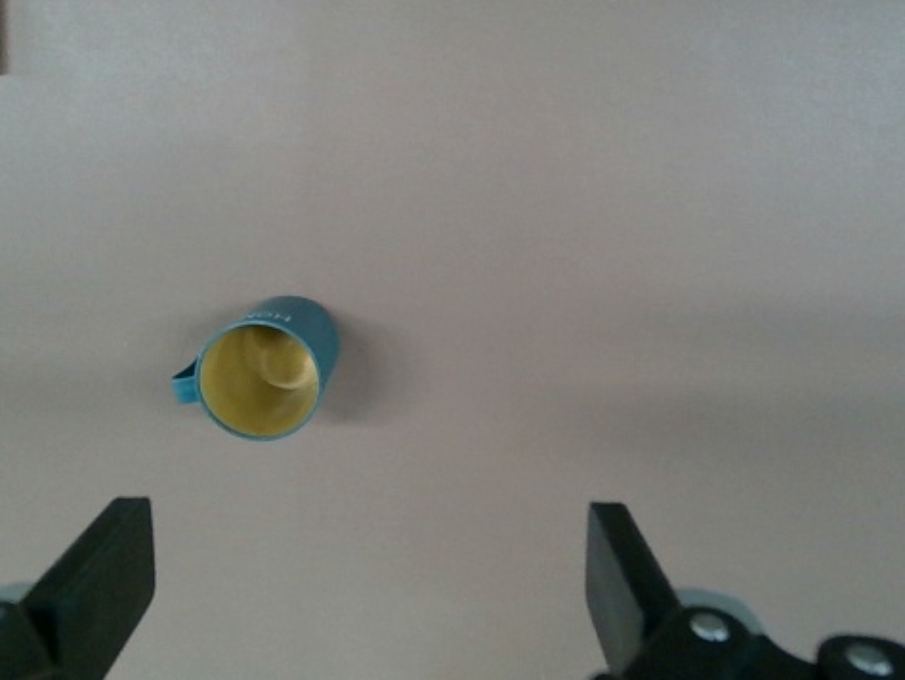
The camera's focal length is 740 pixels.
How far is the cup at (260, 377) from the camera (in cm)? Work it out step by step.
Physical size ≈ 10.7 cm
Endpoints: (219, 422), (324, 311)
Size in pixels = √((324 − 219)² + (422 − 311)²) = 153 px
Distance = focal length × physical size ÷ size in pixels = 740 × 10.7 ÷ 153 = 51.8 cm
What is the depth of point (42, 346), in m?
0.577
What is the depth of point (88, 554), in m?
0.125
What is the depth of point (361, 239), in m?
0.555
